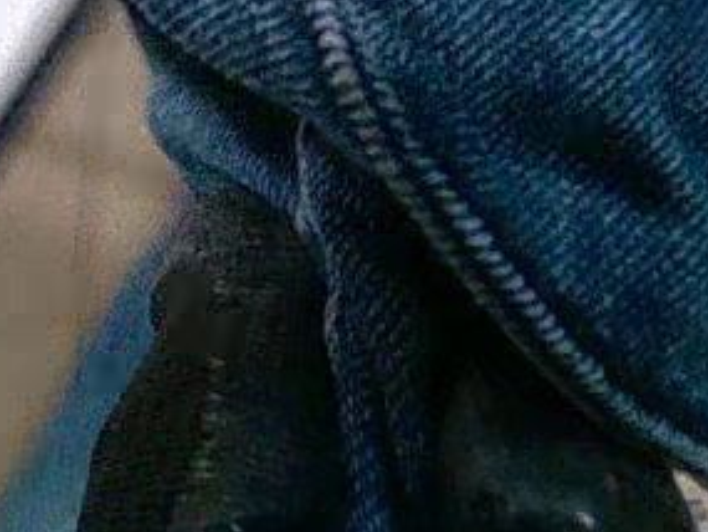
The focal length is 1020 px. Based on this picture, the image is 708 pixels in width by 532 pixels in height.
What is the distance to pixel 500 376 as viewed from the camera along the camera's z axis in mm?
64

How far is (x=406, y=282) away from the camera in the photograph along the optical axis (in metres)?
0.066

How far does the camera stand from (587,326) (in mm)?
61

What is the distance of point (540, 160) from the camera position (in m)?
0.062

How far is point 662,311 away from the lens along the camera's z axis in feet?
0.209

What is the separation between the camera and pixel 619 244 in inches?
2.47

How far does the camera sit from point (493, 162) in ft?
0.200

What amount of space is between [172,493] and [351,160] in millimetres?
23

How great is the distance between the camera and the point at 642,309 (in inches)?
2.49

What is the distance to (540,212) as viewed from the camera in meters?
0.061

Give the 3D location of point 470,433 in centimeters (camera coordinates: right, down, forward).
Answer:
(0.7, 1.0, 6.3)

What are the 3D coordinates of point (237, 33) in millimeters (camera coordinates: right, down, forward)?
(-7, -14, 62)

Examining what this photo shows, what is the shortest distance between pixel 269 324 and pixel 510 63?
0.023 meters

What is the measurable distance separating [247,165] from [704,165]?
0.103 ft

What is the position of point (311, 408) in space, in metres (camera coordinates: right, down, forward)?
(-0.003, 0.009, 0.064)
